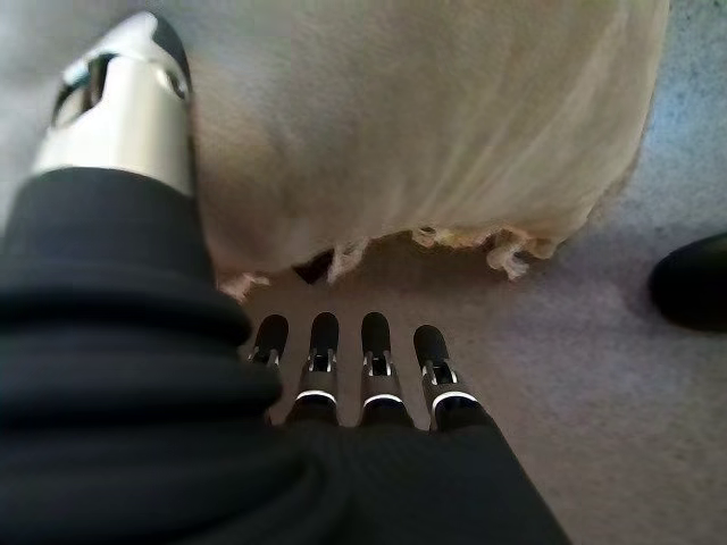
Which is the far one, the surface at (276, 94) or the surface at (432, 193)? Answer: surface at (432, 193)
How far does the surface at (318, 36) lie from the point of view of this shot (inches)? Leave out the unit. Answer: 3.5
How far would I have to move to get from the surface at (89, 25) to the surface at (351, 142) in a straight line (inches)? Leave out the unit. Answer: 2.6
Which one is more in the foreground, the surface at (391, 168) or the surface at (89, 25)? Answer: surface at (89, 25)
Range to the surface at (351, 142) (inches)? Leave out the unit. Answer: 4.3
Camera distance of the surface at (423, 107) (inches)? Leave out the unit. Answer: 4.5
